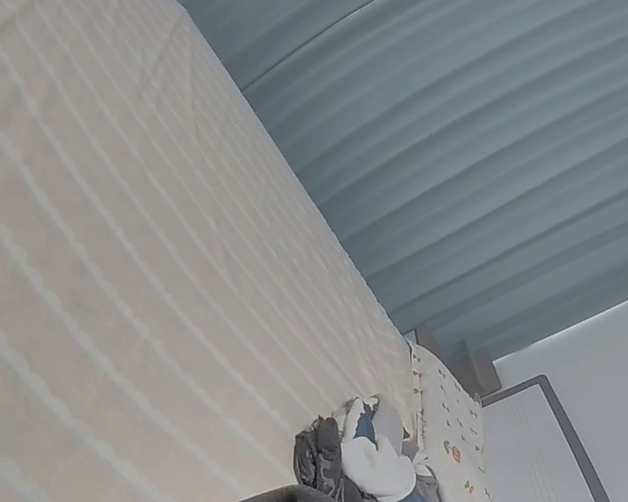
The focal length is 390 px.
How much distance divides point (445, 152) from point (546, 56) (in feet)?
1.921

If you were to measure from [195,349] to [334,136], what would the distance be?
135.0 cm

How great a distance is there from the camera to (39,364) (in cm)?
32.2

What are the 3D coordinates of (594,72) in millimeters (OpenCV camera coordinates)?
(1110, -816, 1391)

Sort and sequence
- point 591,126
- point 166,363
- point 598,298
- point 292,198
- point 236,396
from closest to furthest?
1. point 166,363
2. point 236,396
3. point 292,198
4. point 591,126
5. point 598,298

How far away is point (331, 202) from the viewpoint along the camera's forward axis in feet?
5.815

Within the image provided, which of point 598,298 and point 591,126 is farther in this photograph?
point 598,298

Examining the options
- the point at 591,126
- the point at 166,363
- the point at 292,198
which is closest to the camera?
the point at 166,363

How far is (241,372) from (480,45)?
5.130ft

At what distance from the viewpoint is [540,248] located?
163.3 centimetres

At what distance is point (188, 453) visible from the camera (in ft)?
1.306

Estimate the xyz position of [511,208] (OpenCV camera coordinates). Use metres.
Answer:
(0.843, -0.217, 1.617)

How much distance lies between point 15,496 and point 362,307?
3.601 ft

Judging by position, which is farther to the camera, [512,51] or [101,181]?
[512,51]

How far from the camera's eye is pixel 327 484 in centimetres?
51.3

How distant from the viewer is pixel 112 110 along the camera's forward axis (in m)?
0.653

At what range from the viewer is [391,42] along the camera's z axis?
60.96 inches

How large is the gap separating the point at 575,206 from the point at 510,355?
786 mm

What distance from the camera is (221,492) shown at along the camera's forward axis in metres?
0.399

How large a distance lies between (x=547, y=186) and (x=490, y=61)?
1.883 feet

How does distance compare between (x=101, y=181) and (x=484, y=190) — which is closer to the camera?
(x=101, y=181)

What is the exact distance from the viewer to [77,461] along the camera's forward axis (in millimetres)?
294

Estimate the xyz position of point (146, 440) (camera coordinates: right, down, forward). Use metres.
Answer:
(-0.181, 0.187, 0.368)
